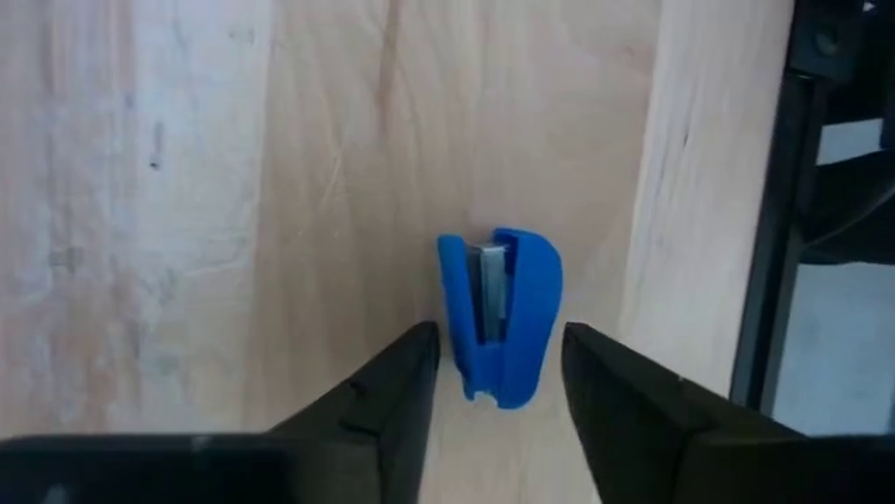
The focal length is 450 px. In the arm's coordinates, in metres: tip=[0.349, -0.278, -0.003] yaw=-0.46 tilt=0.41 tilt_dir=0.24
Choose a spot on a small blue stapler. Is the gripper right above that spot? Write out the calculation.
Small blue stapler: pixel (499, 315)
Where the gripper would land: (493, 336)
Error right in the picture ≈ -0.010 m
Error up in the picture ≈ 0.012 m
Picture right, in the arm's axes = (cos(yaw), sin(yaw)) = (cos(-0.46), sin(-0.46)) = (0.896, -0.444)
Picture up, in the arm's axes = (-sin(yaw), cos(yaw)) = (0.444, 0.896)
Move = error right * picture right + error up * picture up = -0.010 * (0.896, -0.444) + 0.012 * (0.444, 0.896) = (-0.004, 0.015) m
Goal = tip + move = (0.349, -0.278) + (-0.004, 0.015) = (0.345, -0.263) m
Distance to move = sqrt((-0.004)^2 + 0.015^2) = 0.016 m
Lined up (within 0.02 m)? 0.016 < 0.02, so yes
